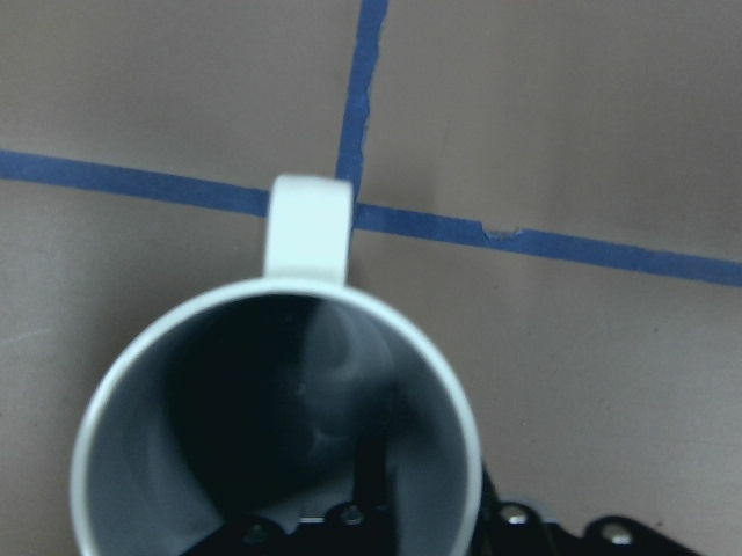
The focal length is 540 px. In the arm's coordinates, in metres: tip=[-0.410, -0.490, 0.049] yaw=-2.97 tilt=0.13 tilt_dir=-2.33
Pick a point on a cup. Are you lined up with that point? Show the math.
Cup: pixel (238, 408)
Going straight down, the gripper lands at: (415, 472)
Error right in the image ≈ -0.058 m
Error up in the image ≈ 0.011 m
Image right, in the arm's axes = (cos(yaw), sin(yaw)) = (cos(-2.97), sin(-2.97)) = (-0.985, -0.171)
Image up, in the arm's axes = (-sin(yaw), cos(yaw)) = (0.171, -0.985)
Move = error right * image right + error up * image up = -0.058 * (-0.985, -0.171) + 0.011 * (0.171, -0.985) = (0.059, -0.001) m
Target = tip + move = (-0.410, -0.490) + (0.059, -0.001) = (-0.351, -0.491) m
Distance to move = sqrt(0.059^2 + (-0.001)^2) = 0.059 m
Lined up (within 0.02 m)? 0.059 >= 0.02, so no
